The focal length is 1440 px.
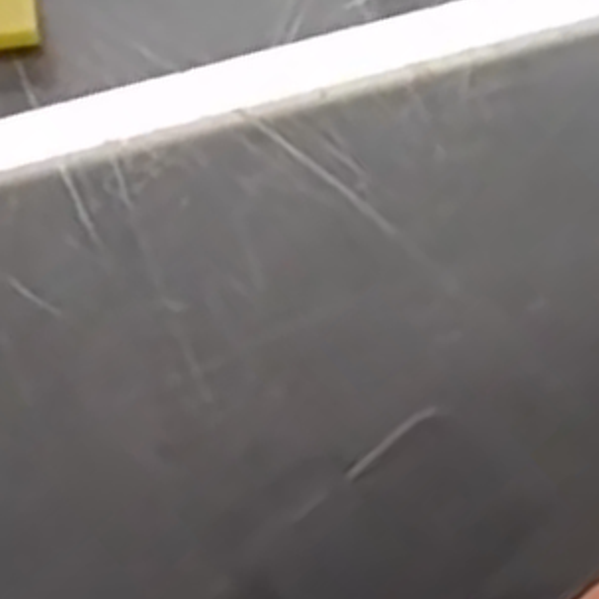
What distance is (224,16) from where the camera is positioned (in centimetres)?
106.0

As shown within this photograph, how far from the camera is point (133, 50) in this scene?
3.434 ft

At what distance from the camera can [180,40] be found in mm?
1056

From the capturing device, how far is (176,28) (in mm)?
1052

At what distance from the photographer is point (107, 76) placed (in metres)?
1.044

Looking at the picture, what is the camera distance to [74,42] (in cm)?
103.5

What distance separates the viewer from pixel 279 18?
1068 mm
